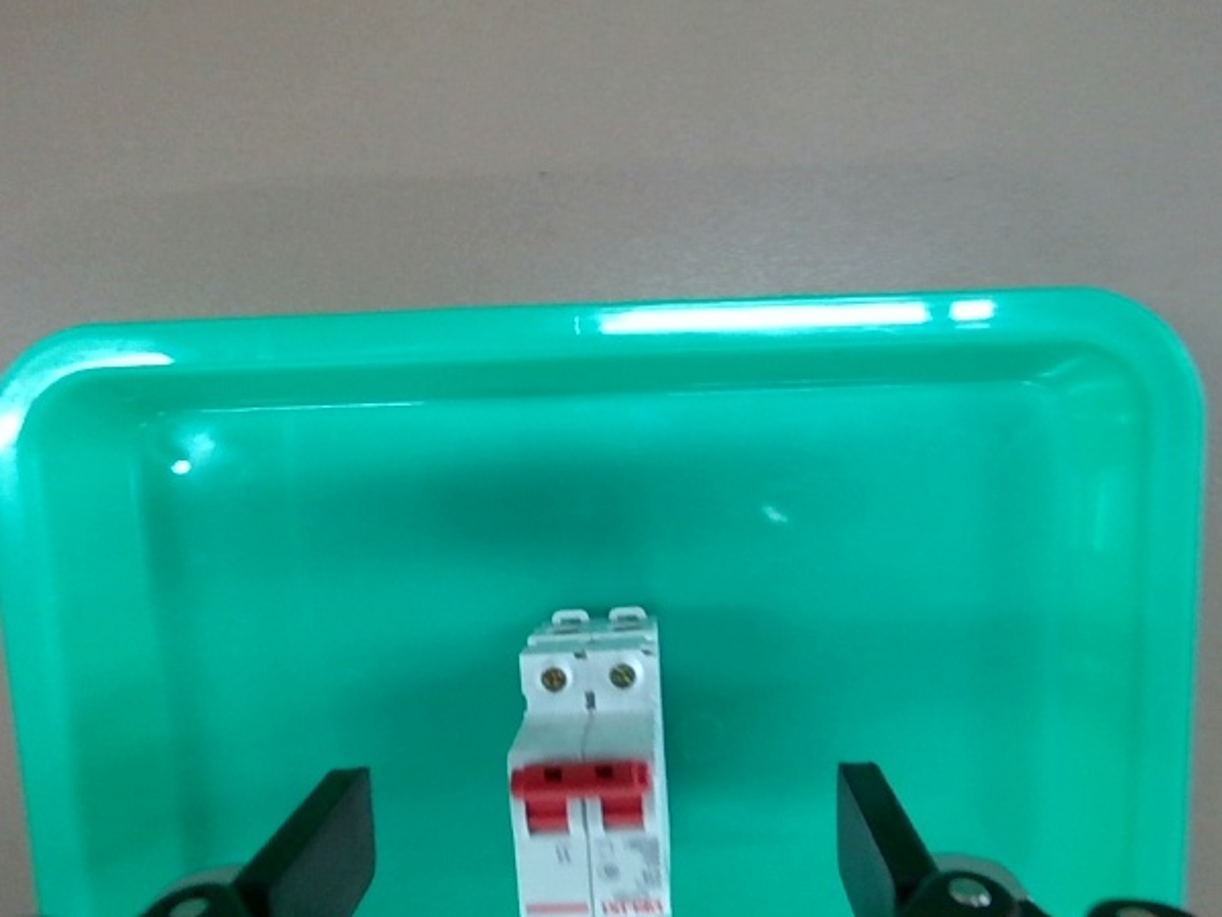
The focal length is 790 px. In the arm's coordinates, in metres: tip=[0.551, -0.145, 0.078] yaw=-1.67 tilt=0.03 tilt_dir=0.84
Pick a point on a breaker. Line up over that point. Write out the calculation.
Breaker: at (589, 787)
Where the gripper would land: (614, 718)
Error right in the image ≈ -0.005 m
Error up in the image ≈ -0.011 m
Image right, in the arm's axes = (cos(yaw), sin(yaw)) = (cos(-1.67), sin(-1.67)) = (-0.099, -0.995)
Image up, in the arm's axes = (-sin(yaw), cos(yaw)) = (0.995, -0.099)
Move = error right × image right + error up × image up = -0.005 × (-0.099, -0.995) + (-0.011) × (0.995, -0.099) = (-0.010, 0.006) m
New position = tip + move = (0.551, -0.145) + (-0.010, 0.006) = (0.541, -0.139) m
Length of the move = √((-0.010)² + 0.006²) = 0.012 m
Lined up already (within 0.02 m)? 0.012 < 0.02, so yes
